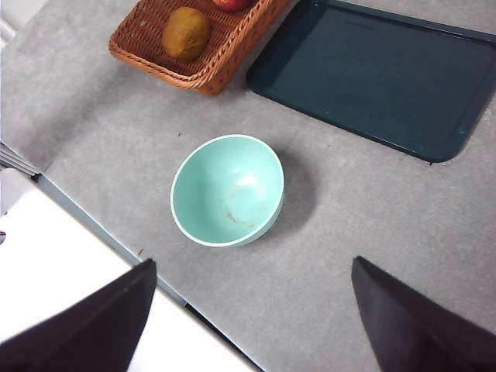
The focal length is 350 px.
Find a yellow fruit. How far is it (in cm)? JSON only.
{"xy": [187, 30], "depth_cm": 45.3}
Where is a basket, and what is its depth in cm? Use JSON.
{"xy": [135, 43], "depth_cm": 50.3}
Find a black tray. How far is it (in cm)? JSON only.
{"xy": [407, 83], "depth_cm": 38.7}
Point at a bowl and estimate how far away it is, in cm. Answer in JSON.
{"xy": [228, 186], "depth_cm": 40.8}
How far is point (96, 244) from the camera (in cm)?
43.2
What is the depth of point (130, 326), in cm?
10.1
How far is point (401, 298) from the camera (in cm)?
9.0
